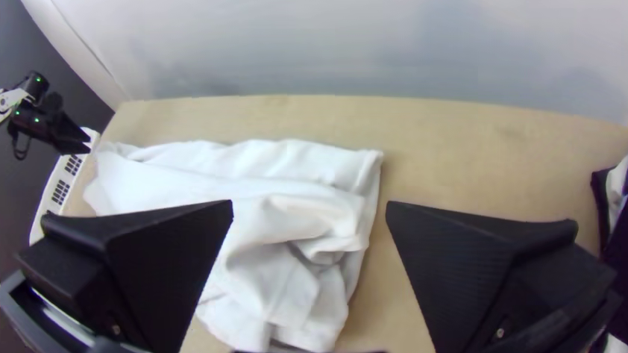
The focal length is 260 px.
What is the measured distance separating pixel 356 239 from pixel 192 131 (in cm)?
32.5

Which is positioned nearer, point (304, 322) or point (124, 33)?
point (304, 322)

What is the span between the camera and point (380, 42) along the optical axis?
1.145 ft

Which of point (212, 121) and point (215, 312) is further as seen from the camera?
point (212, 121)

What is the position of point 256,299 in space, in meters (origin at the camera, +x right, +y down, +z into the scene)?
(-0.037, 0.083, 0.155)

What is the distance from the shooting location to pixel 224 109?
1.244 feet

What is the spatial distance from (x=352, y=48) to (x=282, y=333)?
1.311 ft

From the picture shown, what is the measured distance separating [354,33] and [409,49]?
9.0cm

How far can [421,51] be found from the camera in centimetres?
33.7

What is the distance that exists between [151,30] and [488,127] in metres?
0.708

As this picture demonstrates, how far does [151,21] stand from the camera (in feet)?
1.418

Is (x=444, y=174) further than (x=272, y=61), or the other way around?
(x=272, y=61)

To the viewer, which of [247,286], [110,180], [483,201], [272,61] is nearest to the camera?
[247,286]

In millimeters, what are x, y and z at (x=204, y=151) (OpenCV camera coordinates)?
(-139, -28, 304)

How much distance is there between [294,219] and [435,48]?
12.93 inches

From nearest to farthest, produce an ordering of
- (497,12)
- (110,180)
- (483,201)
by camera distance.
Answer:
(483,201) < (497,12) < (110,180)

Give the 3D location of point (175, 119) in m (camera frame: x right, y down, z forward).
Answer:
(-0.257, -0.098, 0.417)

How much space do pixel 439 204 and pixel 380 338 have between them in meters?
0.129

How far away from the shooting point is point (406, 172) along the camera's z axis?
24.0 centimetres

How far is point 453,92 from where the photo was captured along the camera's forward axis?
0.383 meters

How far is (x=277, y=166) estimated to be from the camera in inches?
10.26

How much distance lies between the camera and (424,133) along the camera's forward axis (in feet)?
0.825
